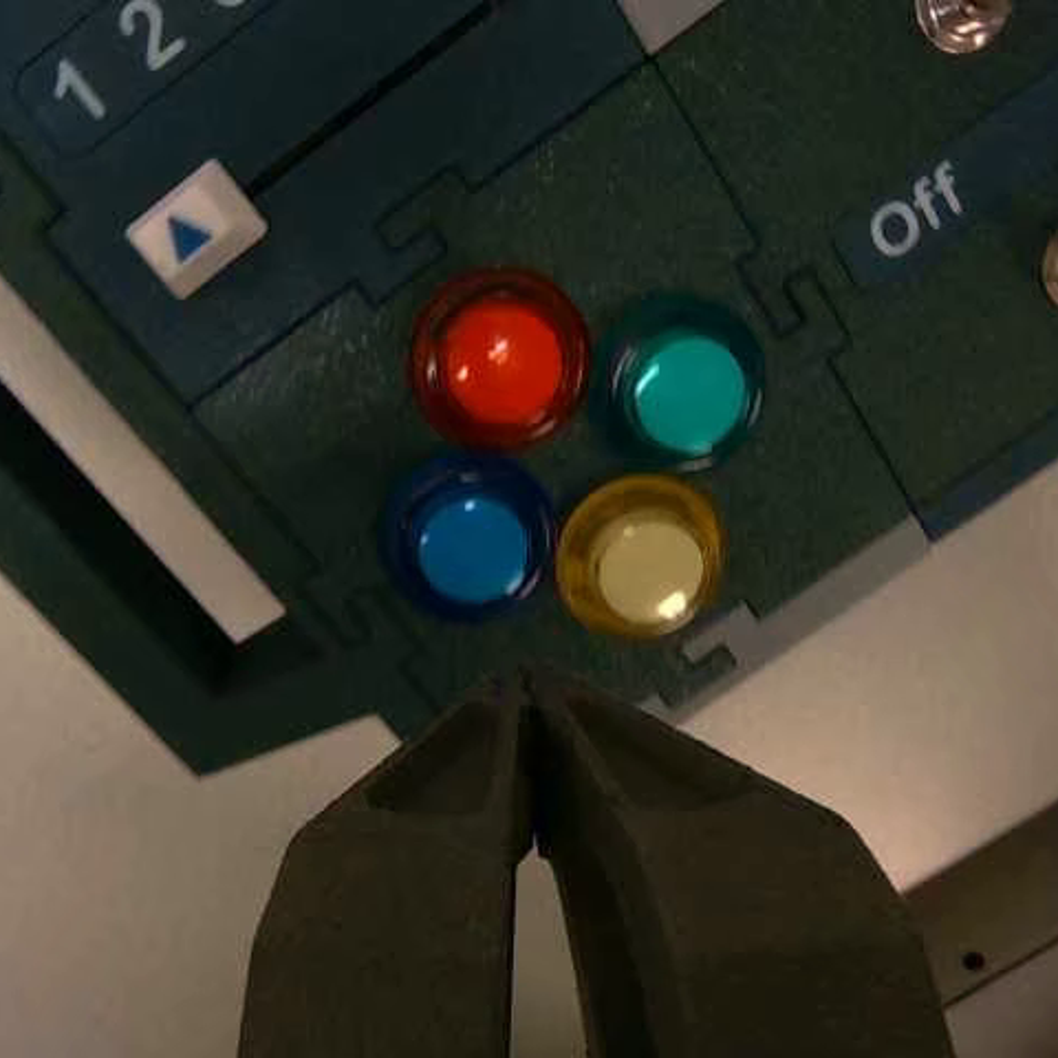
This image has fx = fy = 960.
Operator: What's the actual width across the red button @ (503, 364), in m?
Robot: 0.031 m
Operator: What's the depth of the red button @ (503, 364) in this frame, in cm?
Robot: 16.2 cm
